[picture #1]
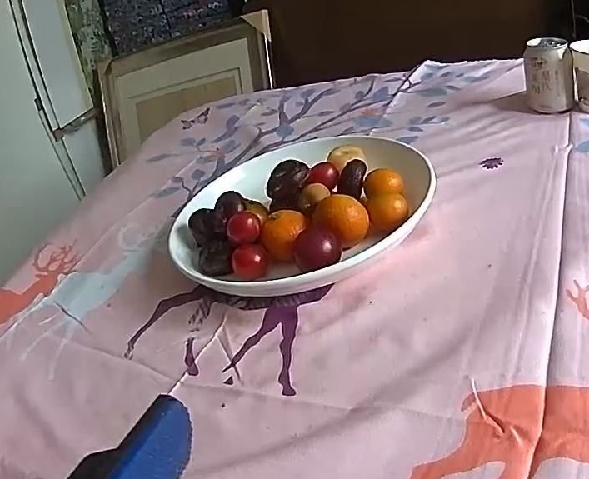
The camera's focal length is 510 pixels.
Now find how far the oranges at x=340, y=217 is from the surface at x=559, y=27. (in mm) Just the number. 1110
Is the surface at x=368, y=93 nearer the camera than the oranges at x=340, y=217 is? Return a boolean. False
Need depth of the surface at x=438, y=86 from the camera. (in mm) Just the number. 733
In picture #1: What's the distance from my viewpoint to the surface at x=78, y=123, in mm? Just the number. 1656
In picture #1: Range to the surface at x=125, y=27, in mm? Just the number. 1683
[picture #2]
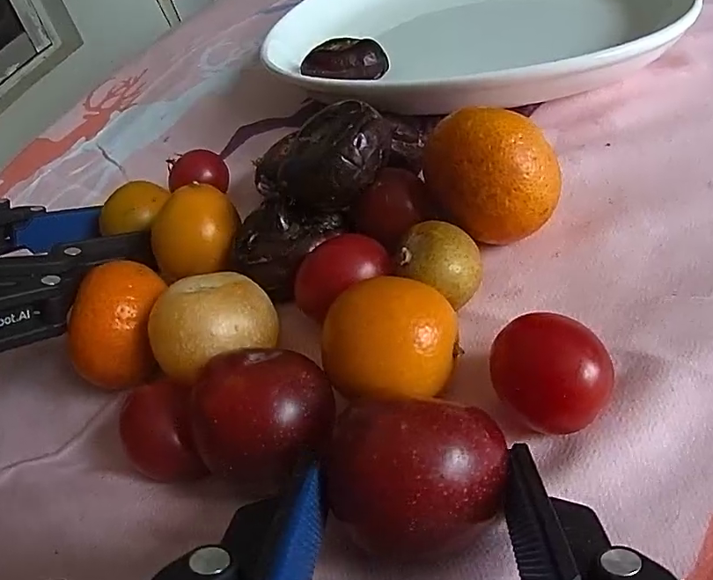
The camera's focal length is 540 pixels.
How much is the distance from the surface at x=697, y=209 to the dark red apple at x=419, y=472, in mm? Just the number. 140
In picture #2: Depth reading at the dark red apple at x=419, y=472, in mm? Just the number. 99
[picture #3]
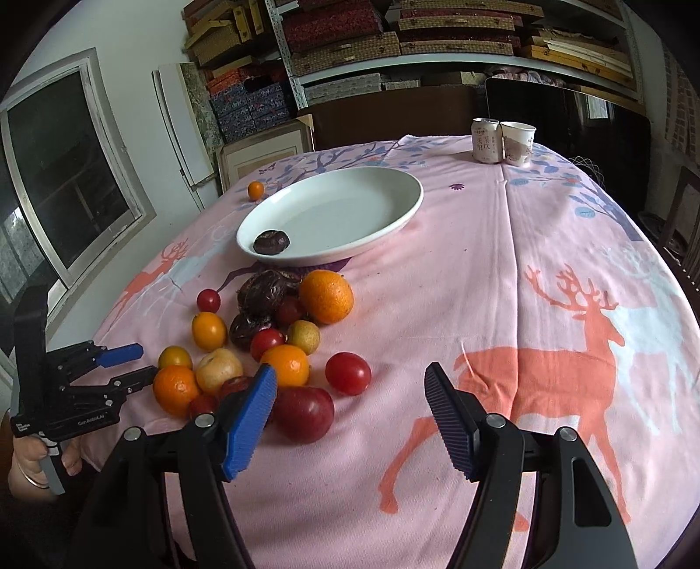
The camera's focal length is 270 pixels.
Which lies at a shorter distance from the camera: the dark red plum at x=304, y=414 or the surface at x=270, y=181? dark red plum at x=304, y=414
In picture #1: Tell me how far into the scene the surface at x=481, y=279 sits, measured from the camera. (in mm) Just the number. 366
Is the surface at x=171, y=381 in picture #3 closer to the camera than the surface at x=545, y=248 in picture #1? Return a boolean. True
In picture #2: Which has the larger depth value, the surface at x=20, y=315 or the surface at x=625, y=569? surface at x=20, y=315
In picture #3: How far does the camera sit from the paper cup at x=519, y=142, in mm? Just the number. 370
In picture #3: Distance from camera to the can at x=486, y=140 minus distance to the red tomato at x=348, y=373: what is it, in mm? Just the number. 239
